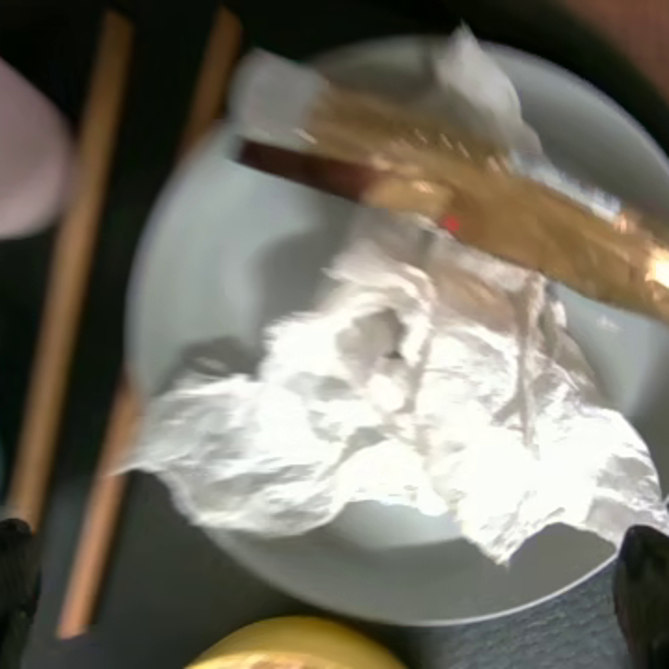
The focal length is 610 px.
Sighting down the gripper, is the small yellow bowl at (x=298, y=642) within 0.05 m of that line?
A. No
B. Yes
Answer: A
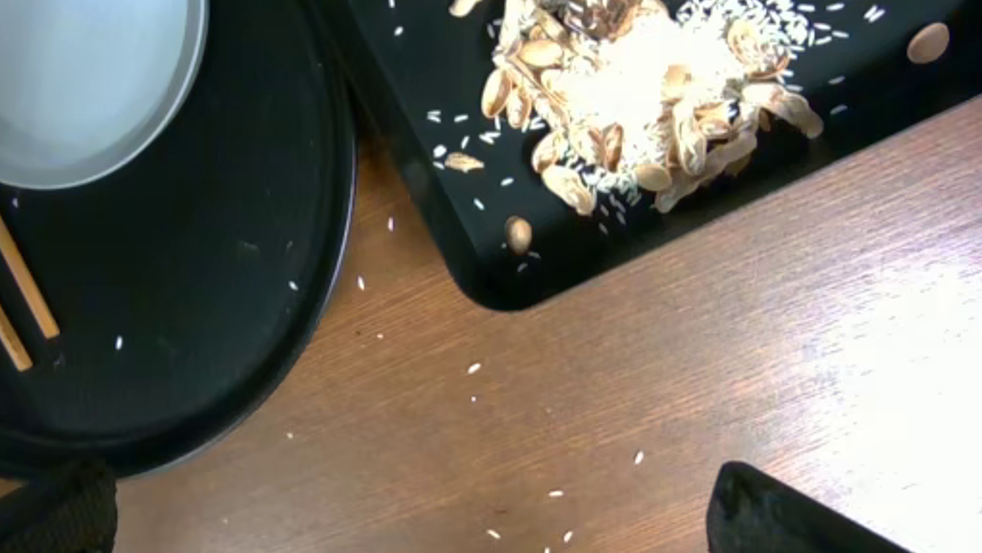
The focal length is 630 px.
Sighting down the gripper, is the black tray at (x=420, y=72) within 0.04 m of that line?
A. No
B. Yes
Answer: B
